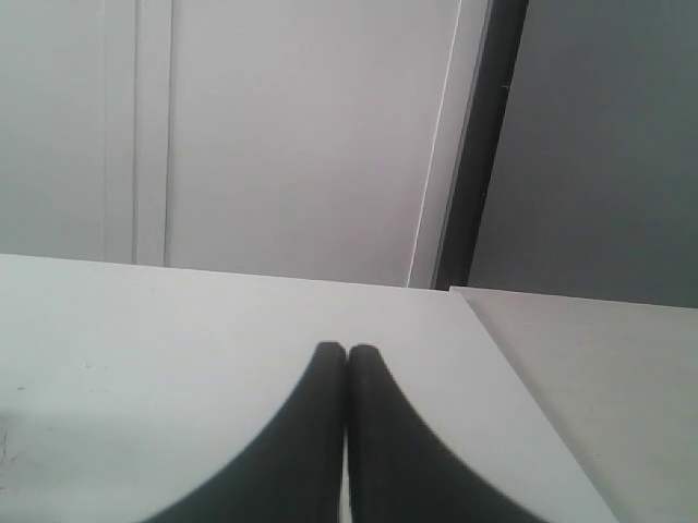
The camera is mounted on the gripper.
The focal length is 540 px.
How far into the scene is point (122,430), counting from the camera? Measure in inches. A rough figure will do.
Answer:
The depth is 16in.
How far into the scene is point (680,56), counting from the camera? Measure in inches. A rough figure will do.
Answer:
The depth is 34in.
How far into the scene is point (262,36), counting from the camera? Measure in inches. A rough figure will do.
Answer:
The depth is 34in.
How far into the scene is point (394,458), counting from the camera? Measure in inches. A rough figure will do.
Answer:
The depth is 3in.
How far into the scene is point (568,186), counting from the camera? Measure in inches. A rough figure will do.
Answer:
The depth is 38in.
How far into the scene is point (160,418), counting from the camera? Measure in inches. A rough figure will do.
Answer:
The depth is 17in.
